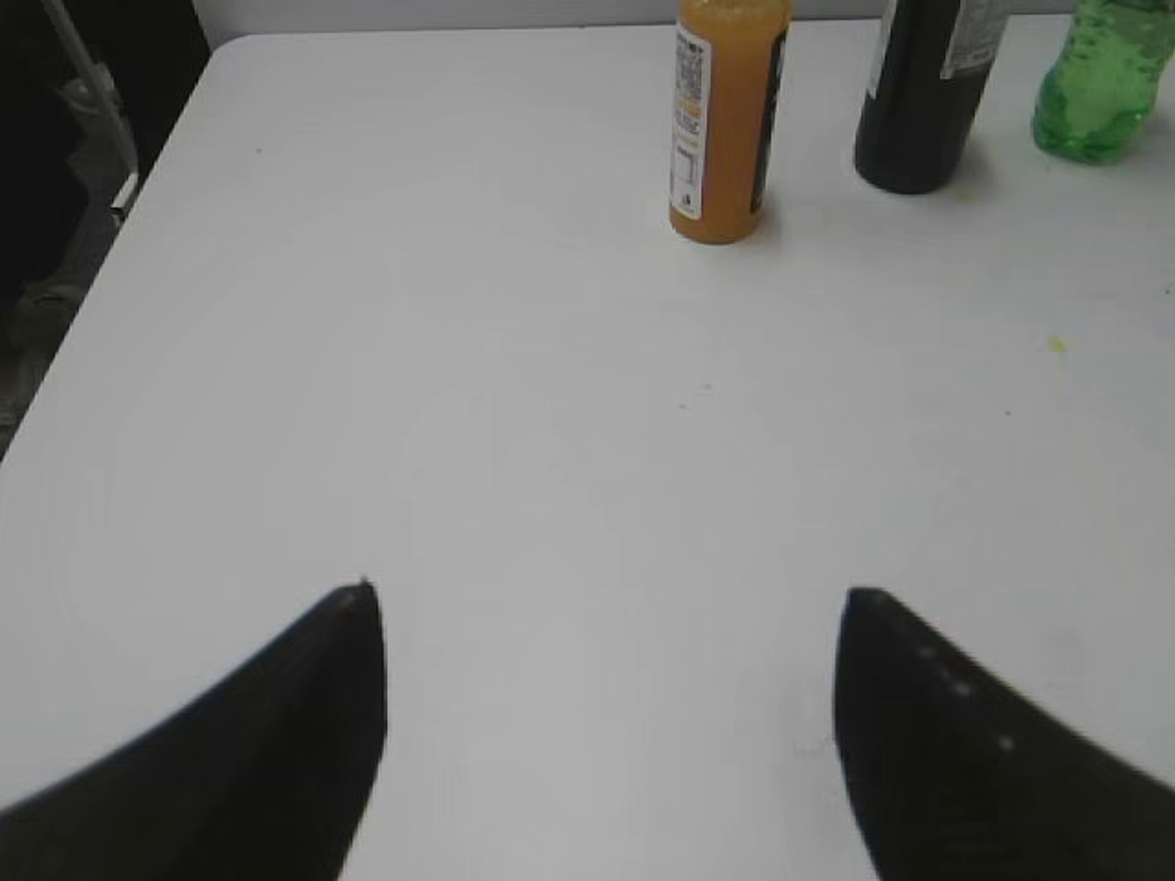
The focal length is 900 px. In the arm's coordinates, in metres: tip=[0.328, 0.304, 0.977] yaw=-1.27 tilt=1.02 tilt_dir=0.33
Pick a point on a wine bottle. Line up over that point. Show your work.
Wine bottle: pixel (926, 94)
Going straight down, the gripper lands: below the picture
Error right in the picture ≈ 0.162 m
Error up in the picture ≈ 0.373 m
Picture right, in the arm's axes = (cos(yaw), sin(yaw)) = (cos(-1.27), sin(-1.27)) = (0.296, -0.955)
Picture up, in the arm's axes = (-sin(yaw), cos(yaw)) = (0.955, 0.296)
Move = error right · picture right + error up · picture up = 0.162 · (0.296, -0.955) + 0.373 · (0.955, 0.296) = (0.404, -0.044) m
Target = tip + move = (0.328, 0.304) + (0.404, -0.044) = (0.732, 0.260) m
Distance to move = √(0.404² + (-0.044)²) = 0.406 m
Already lined up (within 0.02 m)? 0.406 ≥ 0.02, so no
